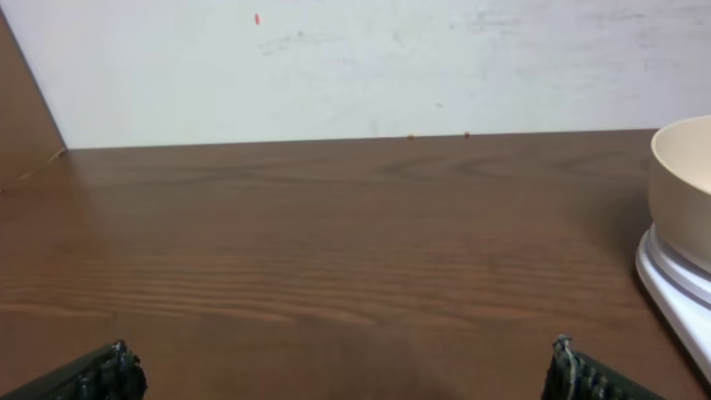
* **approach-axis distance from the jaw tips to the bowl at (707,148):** 9.8 in
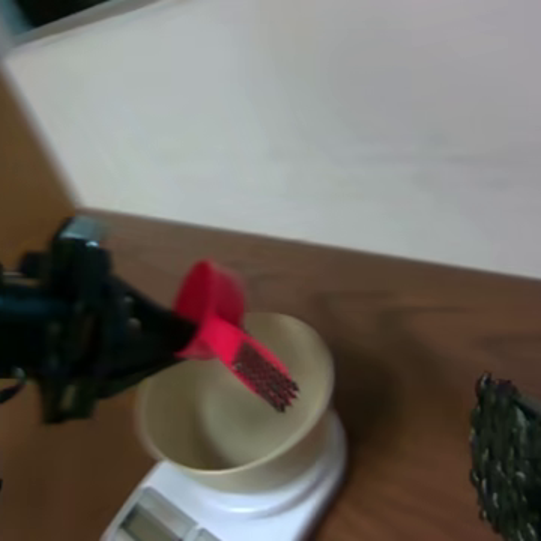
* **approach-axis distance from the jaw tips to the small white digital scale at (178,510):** 8.9 in
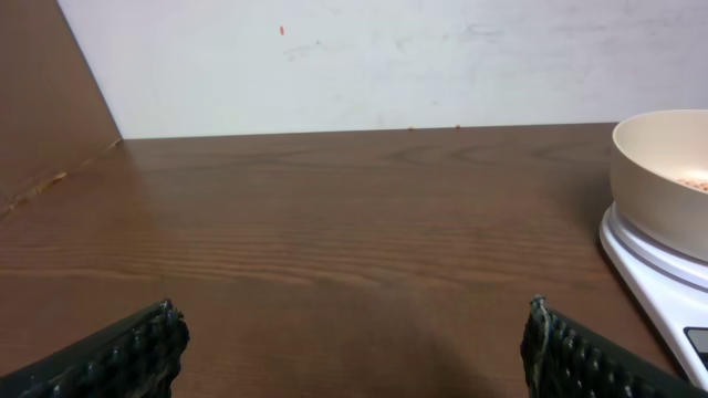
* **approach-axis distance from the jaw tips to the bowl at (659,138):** 9.8 in
